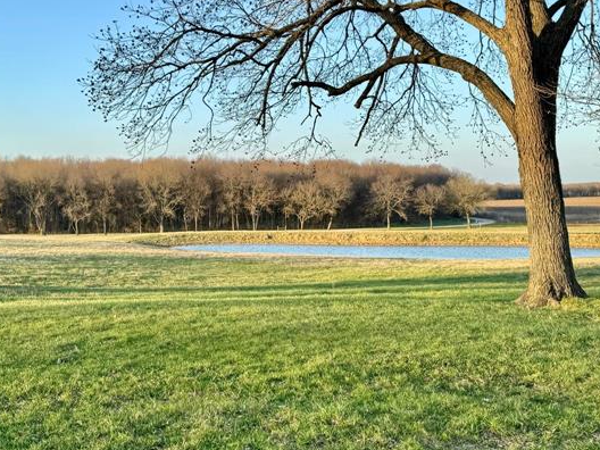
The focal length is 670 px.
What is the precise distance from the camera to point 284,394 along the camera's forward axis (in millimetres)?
6739

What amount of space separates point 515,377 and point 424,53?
750cm

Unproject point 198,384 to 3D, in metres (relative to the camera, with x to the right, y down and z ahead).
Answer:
(-1.10, 1.72, 7.16)

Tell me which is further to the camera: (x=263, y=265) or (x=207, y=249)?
(x=207, y=249)

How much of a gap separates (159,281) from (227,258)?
1194 cm

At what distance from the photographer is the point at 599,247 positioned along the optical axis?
44470 millimetres

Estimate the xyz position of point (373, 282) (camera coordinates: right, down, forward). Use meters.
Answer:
(2.31, 1.84, 21.66)

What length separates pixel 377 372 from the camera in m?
7.55

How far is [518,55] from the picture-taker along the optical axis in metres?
12.1

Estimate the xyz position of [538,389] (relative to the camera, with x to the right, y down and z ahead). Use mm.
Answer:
(2386, 1658, 6920)

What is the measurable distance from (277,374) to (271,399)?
91cm

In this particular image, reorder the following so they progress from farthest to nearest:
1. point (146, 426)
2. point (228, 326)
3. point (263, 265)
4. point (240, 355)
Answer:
point (263, 265), point (228, 326), point (240, 355), point (146, 426)

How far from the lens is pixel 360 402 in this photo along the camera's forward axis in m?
6.39

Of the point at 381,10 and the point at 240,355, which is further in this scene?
the point at 381,10

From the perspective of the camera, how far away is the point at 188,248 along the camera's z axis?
45.9 metres

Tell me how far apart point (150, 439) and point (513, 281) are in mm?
15419

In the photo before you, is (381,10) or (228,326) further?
(381,10)

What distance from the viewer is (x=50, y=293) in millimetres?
18559

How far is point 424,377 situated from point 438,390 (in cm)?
50

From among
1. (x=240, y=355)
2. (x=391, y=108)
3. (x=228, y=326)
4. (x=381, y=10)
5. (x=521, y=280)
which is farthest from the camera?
(x=521, y=280)

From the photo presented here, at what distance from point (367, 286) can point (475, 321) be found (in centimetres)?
940

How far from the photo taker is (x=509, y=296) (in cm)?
1440

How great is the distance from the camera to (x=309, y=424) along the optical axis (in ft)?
18.9
